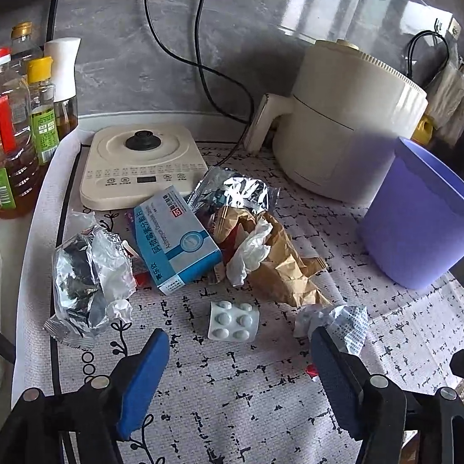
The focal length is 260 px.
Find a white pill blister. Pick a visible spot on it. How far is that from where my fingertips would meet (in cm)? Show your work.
Where the fingertips would meet: at (237, 333), depth ~ 13.1 cm
White pill blister: at (233, 320), depth ~ 21.1 cm
Forward = object depth - fingertip depth = 21.1 - 13.1 = 8.0 cm
Right of the fingertips ~ -0.4 cm
Down from the fingertips ~ 1.0 cm
Straight-line distance = sqrt(forward**2 + right**2 + down**2) = sqrt(8.0**2 + (-0.4)**2 + 1.0**2) = 8.1 cm
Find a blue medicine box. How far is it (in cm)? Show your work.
Location: (176, 240)
Edge pixels: (143, 258), (198, 220)
Size in the image = sqrt((198 - 143)**2 + (258 - 220)**2) = 67 px
Physical size ~ 6.3 cm
Depth = focal length * physical size / size in the image = 260 * 6.3 / 67 = 24.4 cm
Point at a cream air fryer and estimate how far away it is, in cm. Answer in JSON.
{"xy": [351, 124], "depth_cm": 30.0}
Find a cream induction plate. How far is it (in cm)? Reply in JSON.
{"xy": [142, 165], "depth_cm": 31.0}
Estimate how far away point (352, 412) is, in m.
0.067
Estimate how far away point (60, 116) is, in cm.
26.5
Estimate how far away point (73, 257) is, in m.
0.167
